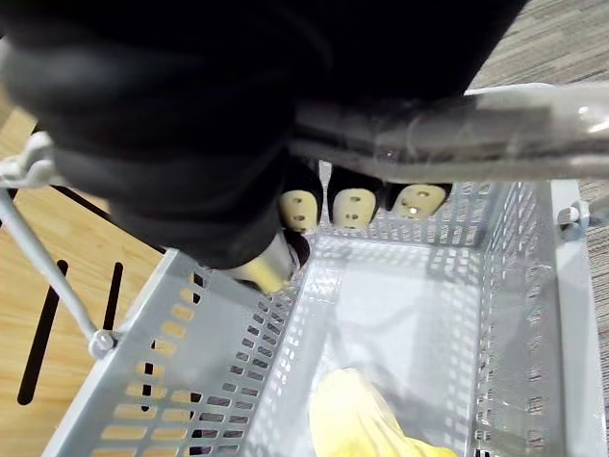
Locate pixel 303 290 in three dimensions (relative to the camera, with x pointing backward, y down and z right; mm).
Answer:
(-384, 82, -1)

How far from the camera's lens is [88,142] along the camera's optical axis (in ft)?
0.159

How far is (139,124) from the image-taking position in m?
0.046

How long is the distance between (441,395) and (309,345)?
0.472 feet

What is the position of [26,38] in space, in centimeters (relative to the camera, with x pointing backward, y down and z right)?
(-3.9, -2.6, -3.8)

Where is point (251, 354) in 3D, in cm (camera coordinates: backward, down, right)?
(-31.4, 13.9, -5.8)

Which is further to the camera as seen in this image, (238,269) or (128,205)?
(238,269)

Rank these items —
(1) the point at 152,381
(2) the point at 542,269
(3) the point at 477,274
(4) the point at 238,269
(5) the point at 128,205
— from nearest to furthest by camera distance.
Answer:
(5) the point at 128,205 < (4) the point at 238,269 < (2) the point at 542,269 < (1) the point at 152,381 < (3) the point at 477,274

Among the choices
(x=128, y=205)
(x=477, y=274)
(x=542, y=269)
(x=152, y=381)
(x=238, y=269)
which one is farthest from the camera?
(x=477, y=274)

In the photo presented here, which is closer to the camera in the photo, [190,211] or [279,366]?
[190,211]

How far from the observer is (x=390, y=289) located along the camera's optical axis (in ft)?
1.147

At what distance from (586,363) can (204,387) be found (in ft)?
0.867

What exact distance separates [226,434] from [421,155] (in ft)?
1.096

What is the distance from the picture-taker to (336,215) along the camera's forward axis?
10.0 cm

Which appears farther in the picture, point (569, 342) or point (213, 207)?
point (569, 342)

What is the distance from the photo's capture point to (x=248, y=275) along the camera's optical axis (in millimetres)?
95

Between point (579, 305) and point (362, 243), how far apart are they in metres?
0.275

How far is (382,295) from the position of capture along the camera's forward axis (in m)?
0.348

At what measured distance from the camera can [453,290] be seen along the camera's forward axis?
12.85 inches

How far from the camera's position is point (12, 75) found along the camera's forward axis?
4.2 cm

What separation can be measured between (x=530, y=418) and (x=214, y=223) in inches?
6.74

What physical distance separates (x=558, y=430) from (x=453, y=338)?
0.679 ft

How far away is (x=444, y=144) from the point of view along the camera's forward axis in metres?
0.059
